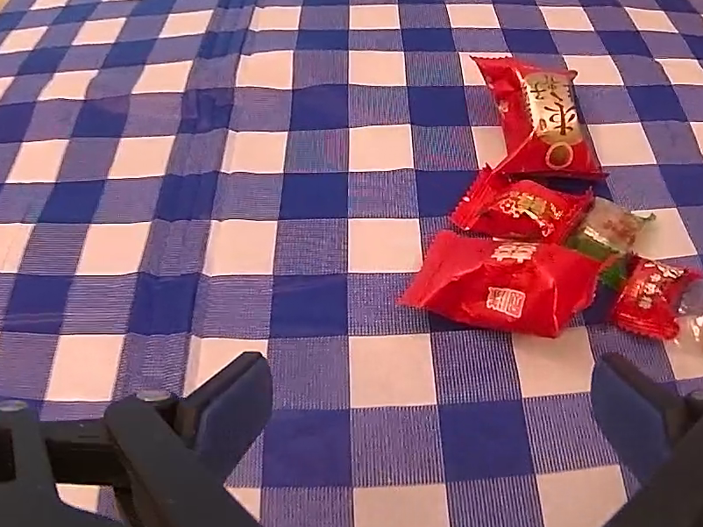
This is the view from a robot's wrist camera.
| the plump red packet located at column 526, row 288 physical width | 0.03 meters |
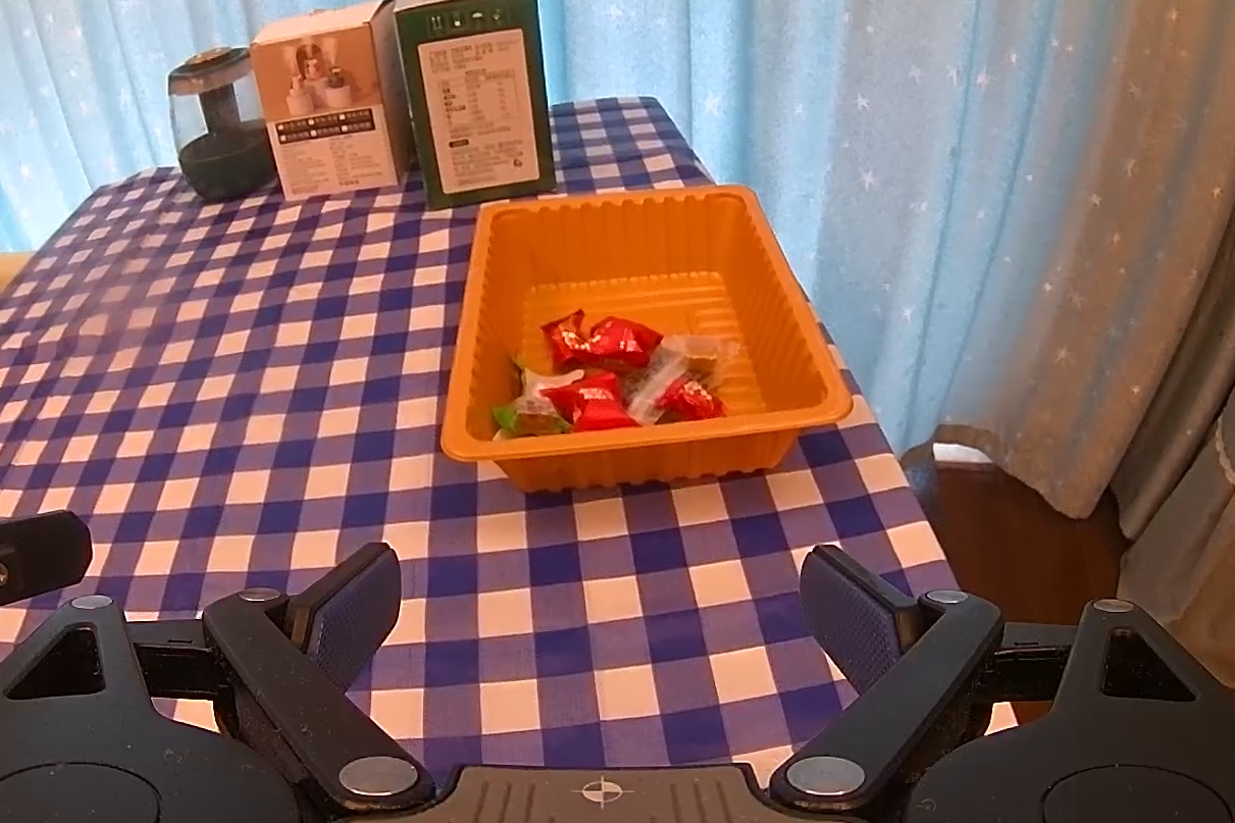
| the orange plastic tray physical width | 0.22 meters |
